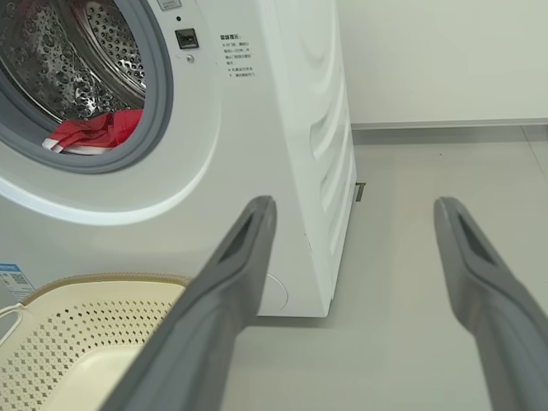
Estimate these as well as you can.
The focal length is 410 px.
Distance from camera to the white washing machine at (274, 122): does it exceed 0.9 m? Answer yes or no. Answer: No.
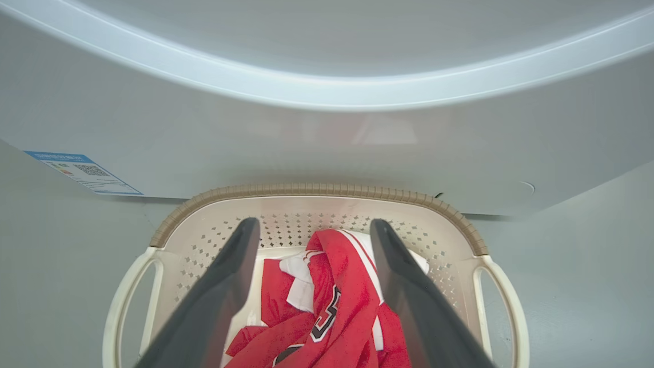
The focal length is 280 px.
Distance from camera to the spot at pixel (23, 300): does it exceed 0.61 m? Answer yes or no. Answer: No.
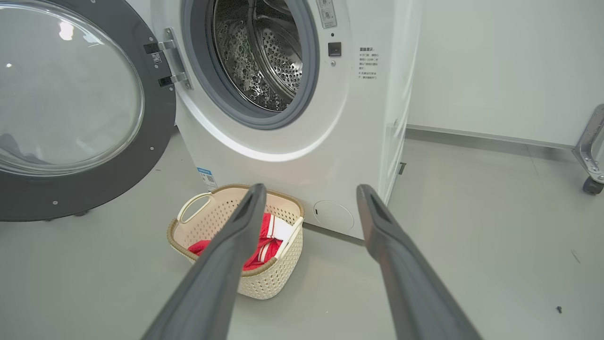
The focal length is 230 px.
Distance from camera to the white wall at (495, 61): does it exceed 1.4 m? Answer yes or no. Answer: No.
